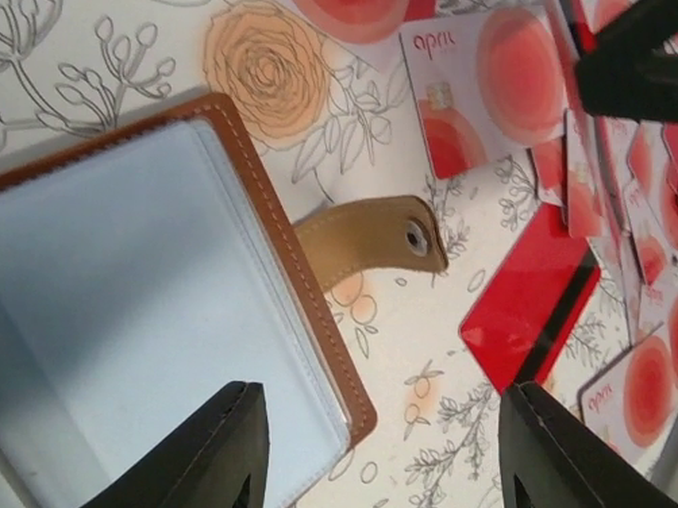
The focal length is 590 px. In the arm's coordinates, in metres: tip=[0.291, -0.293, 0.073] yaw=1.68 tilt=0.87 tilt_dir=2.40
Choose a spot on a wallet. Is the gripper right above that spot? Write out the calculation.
Wallet: pixel (33, 316)
Where the gripper would land: (227, 367)
Error right in the image ≈ -0.042 m
Error up in the image ≈ 0.015 m
Image right, in the arm's axes = (cos(yaw), sin(yaw)) = (cos(1.68), sin(1.68)) = (-0.109, 0.994)
Image up, in the arm's axes = (-sin(yaw), cos(yaw)) = (-0.994, -0.109)
Move = error right × image right + error up × image up = -0.042 × (-0.109, 0.994) + 0.015 × (-0.994, -0.109) = (-0.010, -0.043) m
New position = tip + move = (0.291, -0.293) + (-0.010, -0.043) = (0.281, -0.336) m
Distance to move = √((-0.010)² + (-0.043)²) = 0.044 m
Lined up (within 0.02 m)? 0.044 ≥ 0.02, so no
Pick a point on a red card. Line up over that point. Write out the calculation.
Red card: pixel (526, 312)
Where the gripper would land: (227, 367)
Error right in the image ≈ 0.130 m
Error up in the image ≈ 0.004 m
Image right, in the arm's axes = (cos(yaw), sin(yaw)) = (cos(1.68), sin(1.68)) = (-0.109, 0.994)
Image up, in the arm's axes = (-sin(yaw), cos(yaw)) = (-0.994, -0.109)
Move = error right × image right + error up × image up = 0.130 × (-0.109, 0.994) + 0.004 × (-0.994, -0.109) = (-0.018, 0.129) m
New position = tip + move = (0.291, -0.293) + (-0.018, 0.129) = (0.273, -0.164) m
Distance to move = √((-0.018)² + 0.129²) = 0.130 m
Lined up before the move (within 0.02 m)? 0.130 ≥ 0.02, so no
